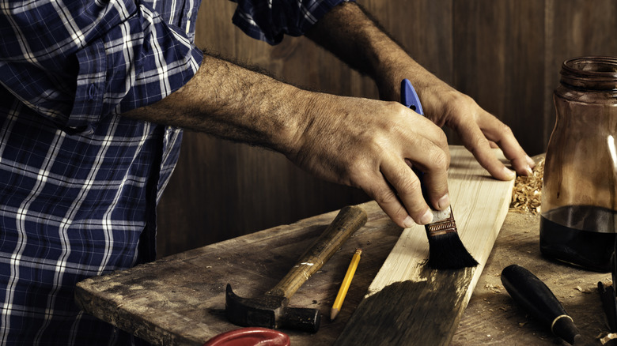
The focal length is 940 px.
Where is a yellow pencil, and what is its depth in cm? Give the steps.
Pixel: (345, 284)
Endpoints: (331, 320), (360, 249)
Size in the image = sqrt((360 - 331)^2 + (320 - 249)^2) = 77 px
True size ≈ 7.7 cm
Distance = focal length * true size / size in the image = 940 * 7.7 / 77 = 94.0 cm
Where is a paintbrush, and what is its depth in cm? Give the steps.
Pixel: (441, 220)
Endpoints: (403, 79), (452, 268)
Size in the image = sqrt((452 - 403)^2 + (268 - 79)^2) = 195 px
True size ≈ 20.3 cm
Distance = focal length * true size / size in the image = 940 * 20.3 / 195 = 97.9 cm
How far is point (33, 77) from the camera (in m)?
0.914
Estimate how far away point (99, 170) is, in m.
1.097
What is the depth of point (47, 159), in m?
1.057
